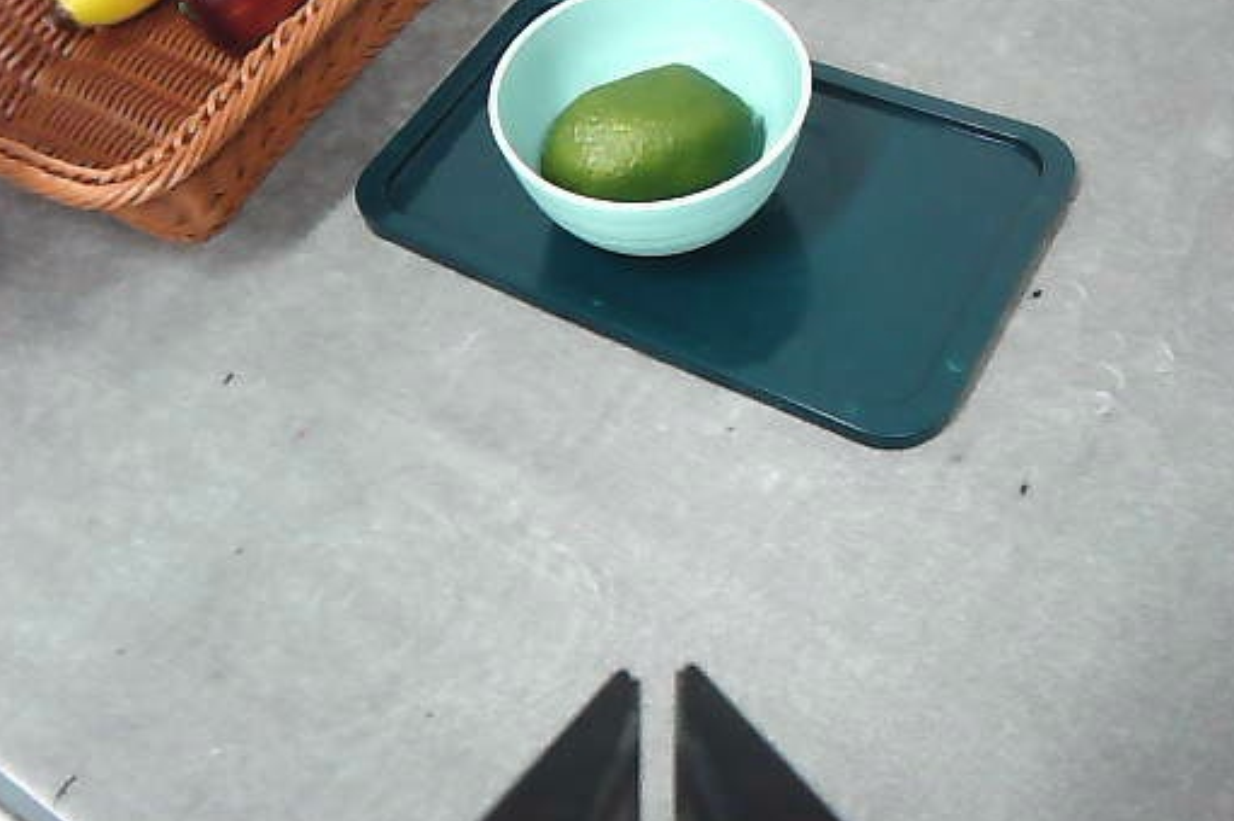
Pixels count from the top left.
Q1. Is the light teal bowl at pixel (629, 25) too wide for the jaws at an opening of 2 inches? Return a boolean.
A1. True

Q2. which direction does the light teal bowl at pixel (629, 25) need to be dragged to reach the dark teal tray at pixel (851, 307), right or left?
A2. Right.

Q3. Toward the dark teal tray at pixel (851, 307), does the light teal bowl at pixel (629, 25) need to move up or down in the image?
A3. Down.

